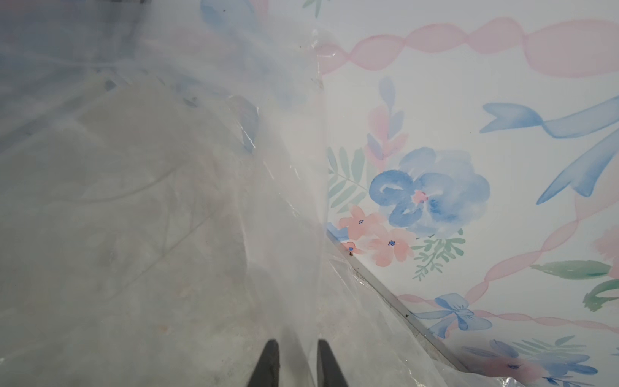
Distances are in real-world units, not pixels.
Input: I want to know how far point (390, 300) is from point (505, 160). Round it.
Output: approximately 29 centimetres
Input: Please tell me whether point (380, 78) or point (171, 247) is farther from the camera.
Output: point (380, 78)
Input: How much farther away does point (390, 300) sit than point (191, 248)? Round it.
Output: approximately 24 centimetres
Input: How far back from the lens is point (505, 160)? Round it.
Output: approximately 31 centimetres
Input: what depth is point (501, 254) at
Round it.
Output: approximately 40 centimetres
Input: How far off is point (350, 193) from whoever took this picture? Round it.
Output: approximately 38 centimetres
